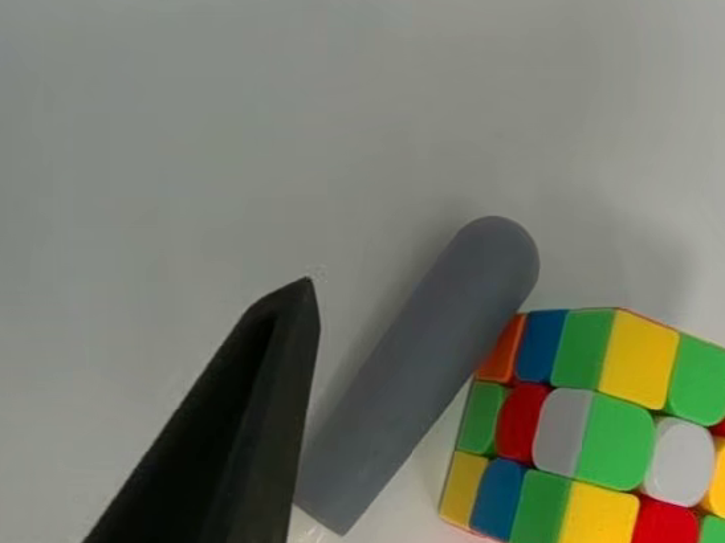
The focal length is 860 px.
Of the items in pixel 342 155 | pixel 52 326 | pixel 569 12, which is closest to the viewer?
pixel 52 326

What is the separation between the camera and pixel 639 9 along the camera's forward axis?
0.254 m

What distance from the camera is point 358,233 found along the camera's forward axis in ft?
0.717

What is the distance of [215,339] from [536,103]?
0.109 metres

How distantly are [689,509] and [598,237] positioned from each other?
0.293 ft

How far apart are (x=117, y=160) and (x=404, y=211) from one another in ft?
0.223

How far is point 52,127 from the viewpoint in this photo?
19.7 centimetres

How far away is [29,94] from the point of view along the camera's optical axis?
0.196 metres

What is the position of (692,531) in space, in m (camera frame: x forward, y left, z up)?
(0.179, -0.074, -0.059)

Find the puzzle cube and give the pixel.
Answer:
(616,456)

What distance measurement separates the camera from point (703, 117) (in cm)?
26.0

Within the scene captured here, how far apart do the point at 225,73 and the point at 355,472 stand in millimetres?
97

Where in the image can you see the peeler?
[418,375]

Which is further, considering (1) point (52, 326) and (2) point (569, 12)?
(2) point (569, 12)

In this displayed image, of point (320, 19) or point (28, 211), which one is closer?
point (28, 211)

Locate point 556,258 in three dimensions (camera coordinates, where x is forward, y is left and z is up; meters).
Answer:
(0.238, -0.055, 0.004)

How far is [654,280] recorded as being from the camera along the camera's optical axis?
249 millimetres

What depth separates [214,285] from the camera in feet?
0.674

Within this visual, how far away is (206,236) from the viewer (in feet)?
0.675
